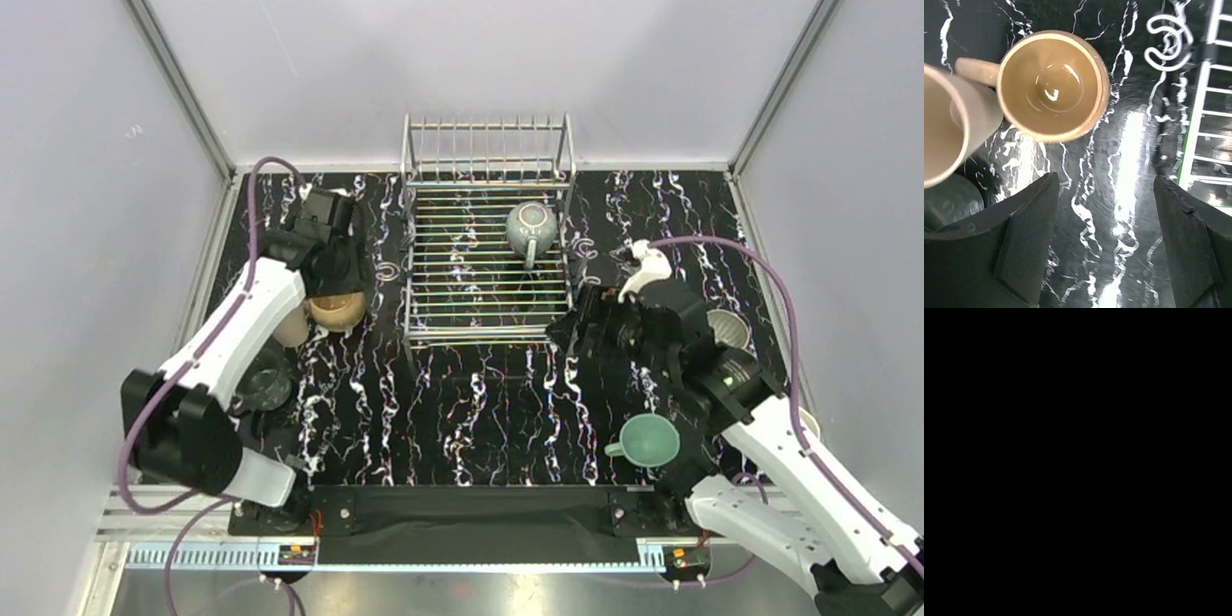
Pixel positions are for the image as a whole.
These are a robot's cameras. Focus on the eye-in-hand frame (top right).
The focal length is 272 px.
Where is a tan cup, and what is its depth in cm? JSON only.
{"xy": [1052, 86], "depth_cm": 29.6}
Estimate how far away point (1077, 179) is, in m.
0.33
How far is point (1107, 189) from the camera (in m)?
0.34
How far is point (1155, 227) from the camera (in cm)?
35.2
